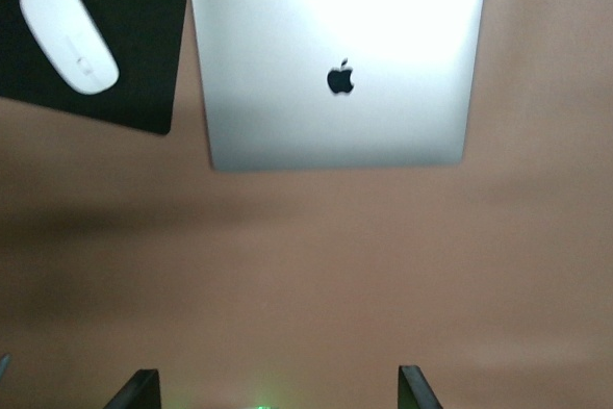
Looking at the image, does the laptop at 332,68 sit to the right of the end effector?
yes

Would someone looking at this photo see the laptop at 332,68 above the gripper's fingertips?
yes

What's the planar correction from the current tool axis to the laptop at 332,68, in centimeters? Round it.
4 to the right, 21 up

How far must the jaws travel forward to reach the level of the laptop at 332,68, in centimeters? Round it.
30

